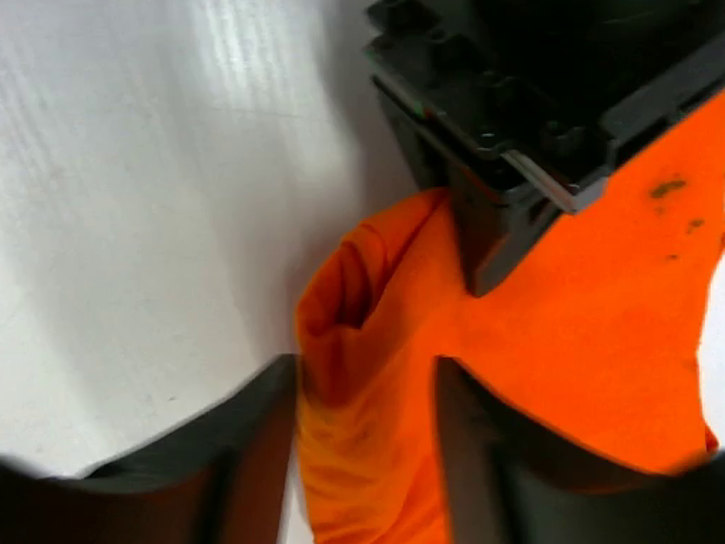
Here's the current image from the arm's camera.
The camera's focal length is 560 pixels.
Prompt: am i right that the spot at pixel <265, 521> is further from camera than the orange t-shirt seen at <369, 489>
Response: No.

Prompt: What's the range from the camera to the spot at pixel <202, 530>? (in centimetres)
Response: I'd say 6.5 centimetres.

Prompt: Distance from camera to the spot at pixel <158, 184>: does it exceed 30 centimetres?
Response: No.

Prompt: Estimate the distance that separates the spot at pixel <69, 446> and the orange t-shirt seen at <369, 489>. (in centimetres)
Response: It's about 11.3 centimetres.

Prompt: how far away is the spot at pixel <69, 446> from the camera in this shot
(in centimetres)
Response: 20.5 centimetres or so.

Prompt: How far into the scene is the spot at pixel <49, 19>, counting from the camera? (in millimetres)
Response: Approximately 159 millimetres.

